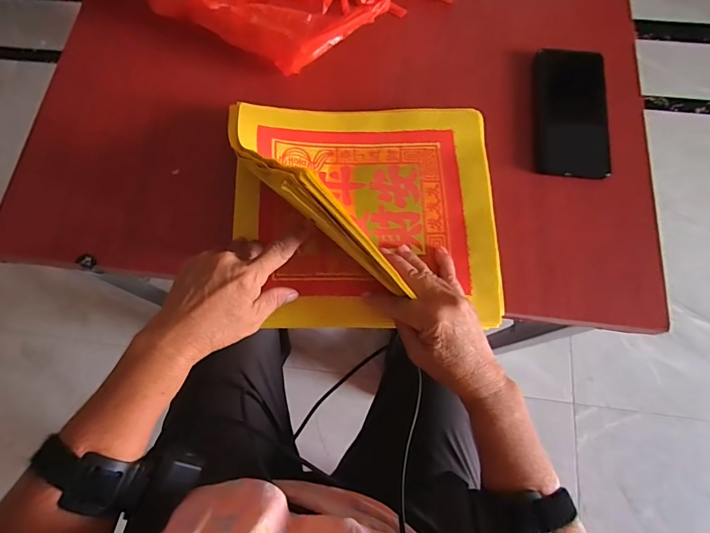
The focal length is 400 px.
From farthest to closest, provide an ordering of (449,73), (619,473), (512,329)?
(619,473) > (512,329) > (449,73)

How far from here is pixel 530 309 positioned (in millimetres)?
403

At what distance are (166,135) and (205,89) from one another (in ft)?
0.26

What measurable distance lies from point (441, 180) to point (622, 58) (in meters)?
0.28

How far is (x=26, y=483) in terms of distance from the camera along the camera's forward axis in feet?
0.84

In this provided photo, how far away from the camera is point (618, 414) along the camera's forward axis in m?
0.92

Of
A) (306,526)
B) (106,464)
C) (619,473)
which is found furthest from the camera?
(619,473)

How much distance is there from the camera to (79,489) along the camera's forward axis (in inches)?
9.85

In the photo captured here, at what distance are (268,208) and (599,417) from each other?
0.88 m

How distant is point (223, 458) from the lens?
16.23 inches

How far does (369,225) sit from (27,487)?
1.111 ft

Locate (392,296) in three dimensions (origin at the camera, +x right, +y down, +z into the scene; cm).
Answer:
(3.2, 2.7, 35.9)

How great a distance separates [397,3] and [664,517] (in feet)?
3.47

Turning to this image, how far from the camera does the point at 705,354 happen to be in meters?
0.96

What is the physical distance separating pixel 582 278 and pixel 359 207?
230 mm

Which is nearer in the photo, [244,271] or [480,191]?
[244,271]

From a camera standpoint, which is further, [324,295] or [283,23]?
[283,23]

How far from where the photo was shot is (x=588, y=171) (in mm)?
447

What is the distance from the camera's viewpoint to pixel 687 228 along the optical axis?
1.09m

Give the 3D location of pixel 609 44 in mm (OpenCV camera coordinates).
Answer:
(296, -259, 497)

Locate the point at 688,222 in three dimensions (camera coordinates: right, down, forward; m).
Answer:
(0.849, -0.113, 1.095)

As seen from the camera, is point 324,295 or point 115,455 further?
point 324,295

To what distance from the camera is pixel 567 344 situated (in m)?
0.96
